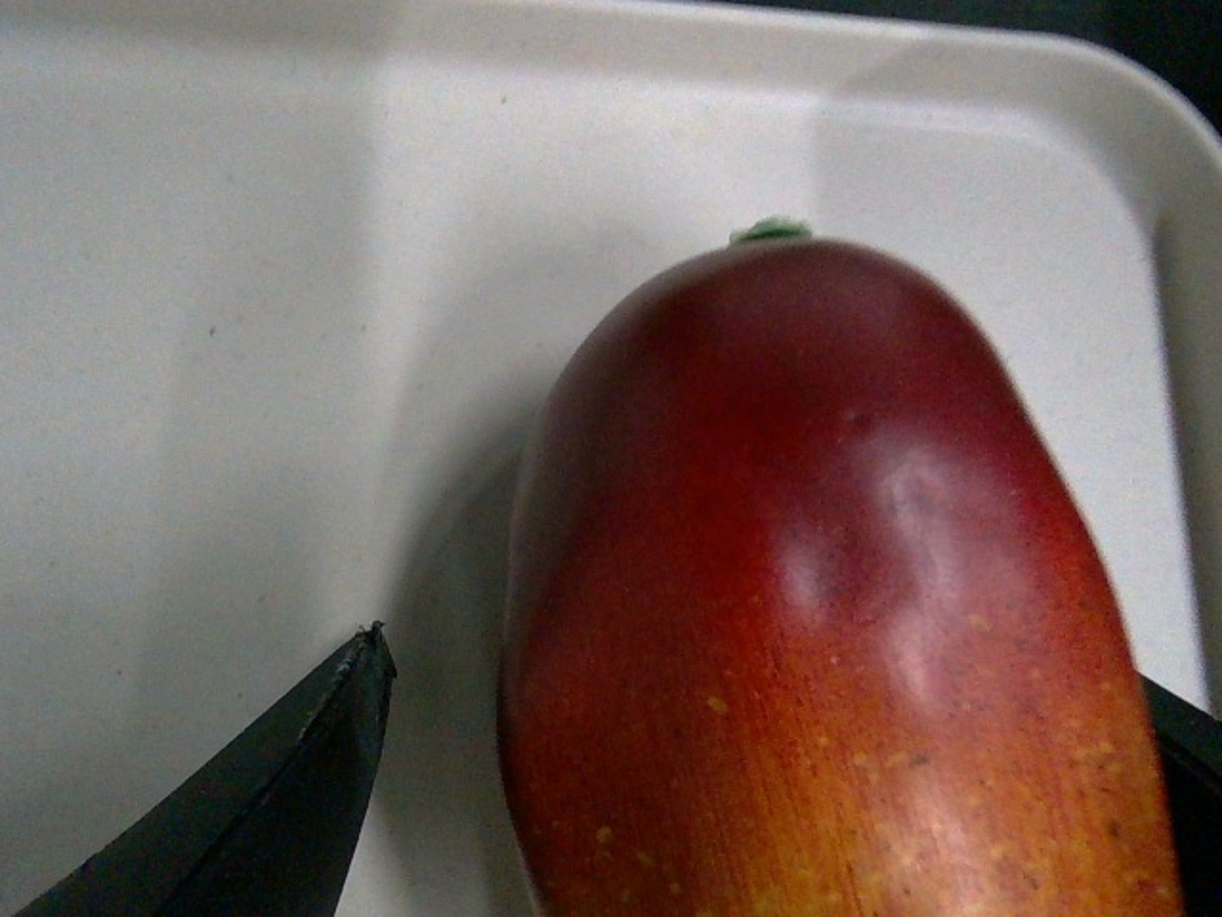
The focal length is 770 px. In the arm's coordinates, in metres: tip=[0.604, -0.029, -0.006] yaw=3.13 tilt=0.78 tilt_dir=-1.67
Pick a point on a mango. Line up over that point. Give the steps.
Mango: pixel (841, 629)
Where the gripper would land: (696, 646)
Gap right in the image ≈ 0.006 m
Gap up in the image ≈ 0.001 m
Image right, in the arm's axes = (cos(yaw), sin(yaw)) = (cos(3.13), sin(3.13)) = (-1.000, 0.012)
Image up, in the arm's axes = (-sin(yaw), cos(yaw)) = (-0.012, -1.000)
Move = gap right × image right + gap up × image up = 0.006 × (-1.000, 0.012) + 0.001 × (-0.012, -1.000) = (-0.006, -0.001) m
Goal = tip + move = (0.604, -0.029) + (-0.006, -0.001) = (0.598, -0.030) m
Length of the move = √((-0.006)² + (-0.001)²) = 0.006 m
Lined up before moving (within 0.02 m)? 0.006 < 0.02, so yes
